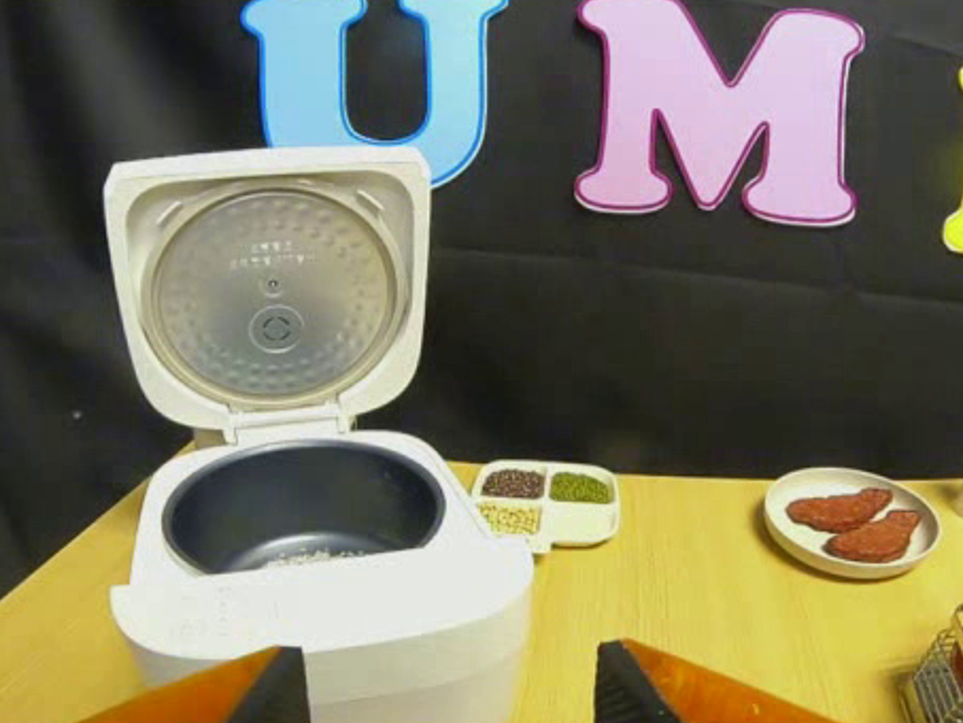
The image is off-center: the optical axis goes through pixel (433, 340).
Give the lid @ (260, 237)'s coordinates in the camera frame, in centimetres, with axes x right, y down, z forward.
[-13.3, -9.0, 47.7]
